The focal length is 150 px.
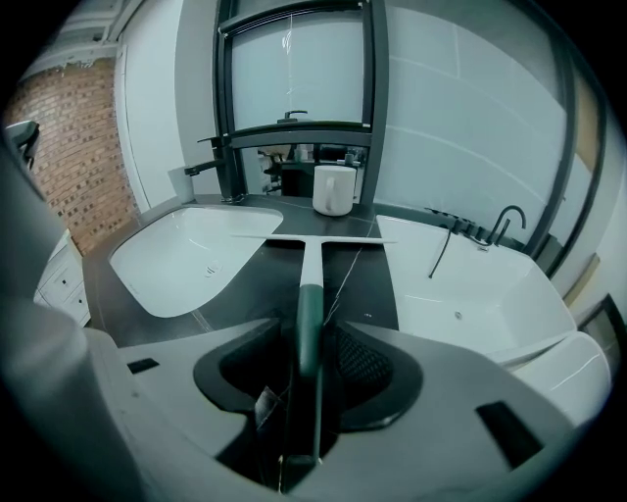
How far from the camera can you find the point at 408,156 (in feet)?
2.072

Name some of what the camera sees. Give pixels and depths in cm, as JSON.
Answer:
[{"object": "blade", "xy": [313, 238], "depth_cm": 18.6}, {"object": "dark green handle", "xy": [309, 324], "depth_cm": 9.4}]

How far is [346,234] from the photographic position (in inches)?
9.76

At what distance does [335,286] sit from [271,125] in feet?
3.011

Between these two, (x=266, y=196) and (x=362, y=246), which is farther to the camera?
(x=266, y=196)

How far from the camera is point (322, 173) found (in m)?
0.253

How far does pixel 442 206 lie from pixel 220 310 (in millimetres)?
1127

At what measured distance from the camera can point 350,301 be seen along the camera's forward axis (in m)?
0.140

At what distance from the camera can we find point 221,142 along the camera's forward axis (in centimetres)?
29.0

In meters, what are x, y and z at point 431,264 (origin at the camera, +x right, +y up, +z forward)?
(0.728, -0.092, 0.738)

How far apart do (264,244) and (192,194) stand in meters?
0.434

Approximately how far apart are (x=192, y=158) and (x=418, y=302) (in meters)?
1.612

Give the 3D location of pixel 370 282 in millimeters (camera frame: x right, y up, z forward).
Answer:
(69, -39, 160)

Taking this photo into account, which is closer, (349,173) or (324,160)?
(349,173)

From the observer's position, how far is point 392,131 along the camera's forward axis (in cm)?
58.3

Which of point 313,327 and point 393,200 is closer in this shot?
point 313,327

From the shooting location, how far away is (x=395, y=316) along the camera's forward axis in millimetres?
128

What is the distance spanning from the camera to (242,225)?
1.140ft
